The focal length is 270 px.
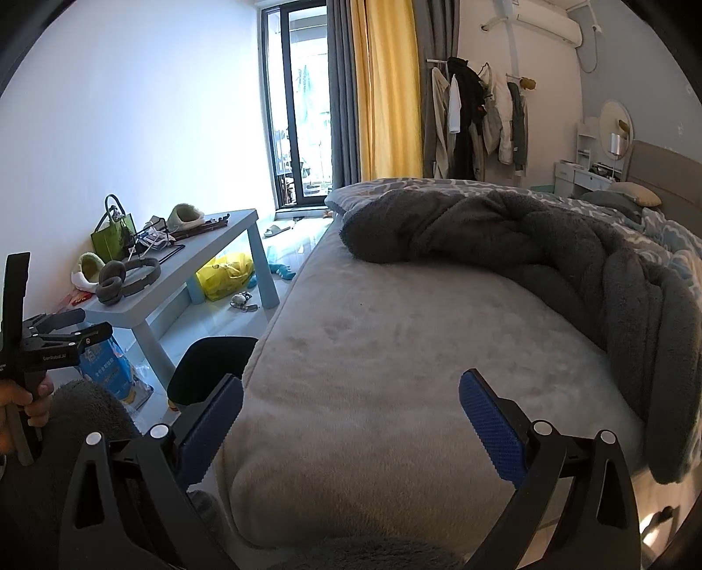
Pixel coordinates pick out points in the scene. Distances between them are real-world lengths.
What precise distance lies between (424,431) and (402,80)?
2156 mm

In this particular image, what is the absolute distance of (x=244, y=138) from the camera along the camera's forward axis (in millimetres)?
1771

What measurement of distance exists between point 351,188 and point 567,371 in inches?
37.62

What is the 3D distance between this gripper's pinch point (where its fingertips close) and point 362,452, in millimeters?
140

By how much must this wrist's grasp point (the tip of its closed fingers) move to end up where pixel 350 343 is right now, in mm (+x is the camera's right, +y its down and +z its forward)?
(-2, 23, 213)

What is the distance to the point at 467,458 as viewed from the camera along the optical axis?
201 millimetres

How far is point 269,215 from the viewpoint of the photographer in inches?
93.18

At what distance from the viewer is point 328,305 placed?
1.383ft

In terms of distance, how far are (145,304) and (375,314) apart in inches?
20.21

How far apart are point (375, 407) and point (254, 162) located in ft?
7.569

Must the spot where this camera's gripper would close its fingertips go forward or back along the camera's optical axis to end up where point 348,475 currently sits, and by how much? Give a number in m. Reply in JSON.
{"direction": "forward", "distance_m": 0.075}

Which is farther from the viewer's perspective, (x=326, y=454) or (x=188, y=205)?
(x=188, y=205)

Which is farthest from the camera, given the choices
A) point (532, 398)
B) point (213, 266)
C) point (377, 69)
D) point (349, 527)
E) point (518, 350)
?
point (377, 69)

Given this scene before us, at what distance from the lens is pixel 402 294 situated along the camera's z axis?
44.9 cm

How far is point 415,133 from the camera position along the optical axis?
5.564ft

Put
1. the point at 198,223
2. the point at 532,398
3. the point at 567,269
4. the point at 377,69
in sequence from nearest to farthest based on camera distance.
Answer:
the point at 532,398 < the point at 567,269 < the point at 198,223 < the point at 377,69

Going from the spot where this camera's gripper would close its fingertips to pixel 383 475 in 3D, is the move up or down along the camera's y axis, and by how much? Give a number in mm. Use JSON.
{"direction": "down", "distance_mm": 123}

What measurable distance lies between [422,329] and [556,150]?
8.345 ft

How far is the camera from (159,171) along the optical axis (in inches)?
38.87

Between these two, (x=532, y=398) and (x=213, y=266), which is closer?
(x=532, y=398)

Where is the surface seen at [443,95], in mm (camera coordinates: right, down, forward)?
(630, -1380, 1387)

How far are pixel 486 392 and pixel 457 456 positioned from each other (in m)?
0.170

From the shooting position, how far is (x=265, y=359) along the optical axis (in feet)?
1.102

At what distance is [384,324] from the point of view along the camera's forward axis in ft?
1.223

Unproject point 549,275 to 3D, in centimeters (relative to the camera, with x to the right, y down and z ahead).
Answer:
(37.7, -4.1, 41.2)

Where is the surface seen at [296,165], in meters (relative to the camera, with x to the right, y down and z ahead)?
(-0.513, -1.234, 2.299)
